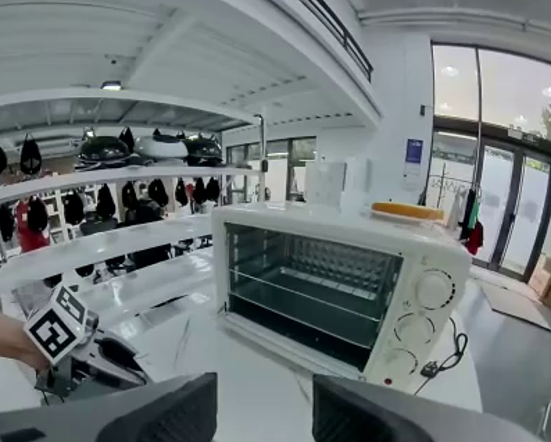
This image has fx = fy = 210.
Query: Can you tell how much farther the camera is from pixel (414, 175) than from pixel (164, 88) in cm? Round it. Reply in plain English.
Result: Pixel (414, 175) is 92 cm farther back.
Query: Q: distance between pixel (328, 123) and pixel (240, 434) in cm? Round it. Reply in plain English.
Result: roughly 511 cm
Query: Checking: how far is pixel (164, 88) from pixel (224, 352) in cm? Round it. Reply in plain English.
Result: About 364 cm.
